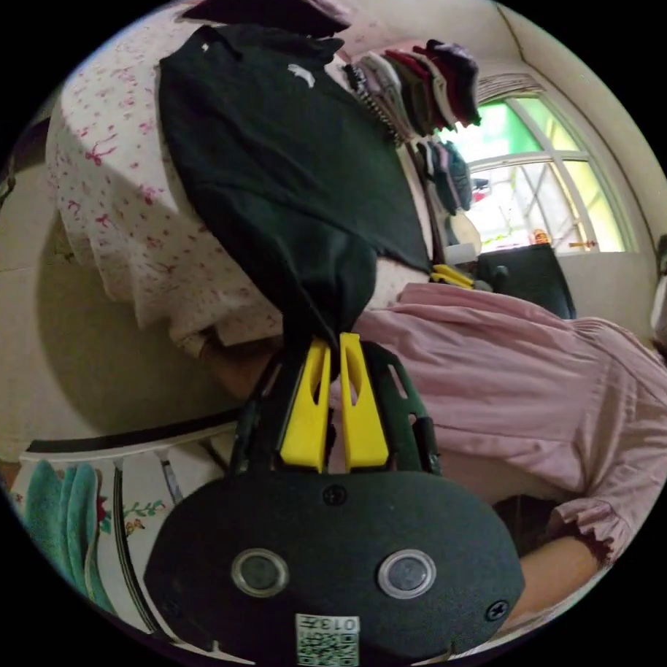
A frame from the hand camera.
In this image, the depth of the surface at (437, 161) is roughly 73.6 cm.
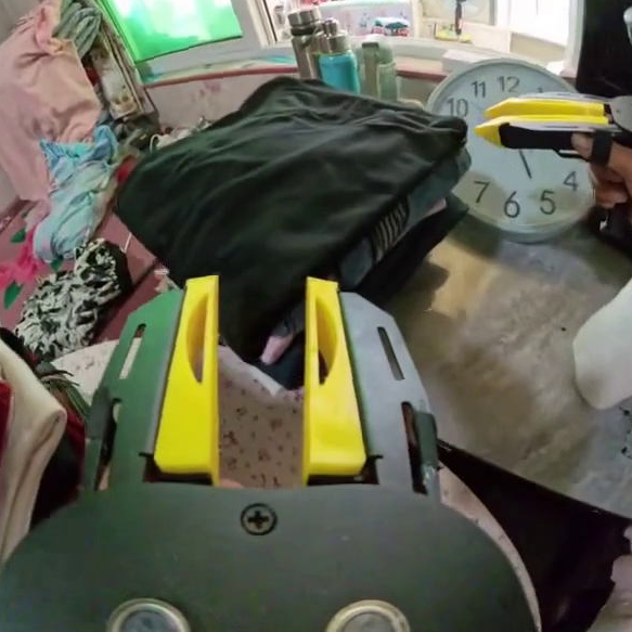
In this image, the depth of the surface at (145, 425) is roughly 6.6 cm.
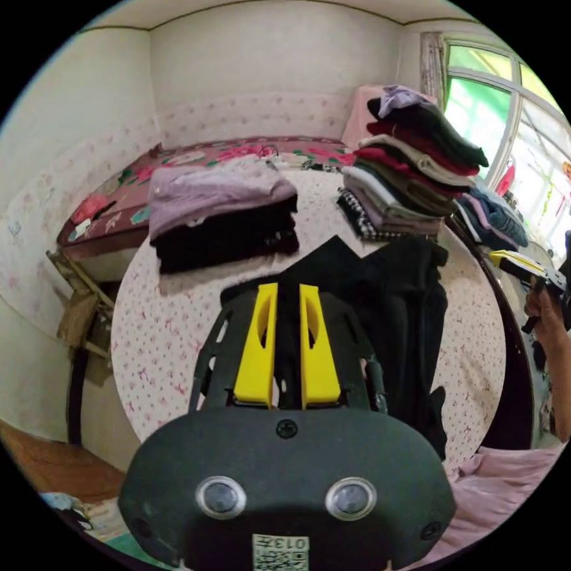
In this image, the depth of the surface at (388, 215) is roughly 44.7 cm.
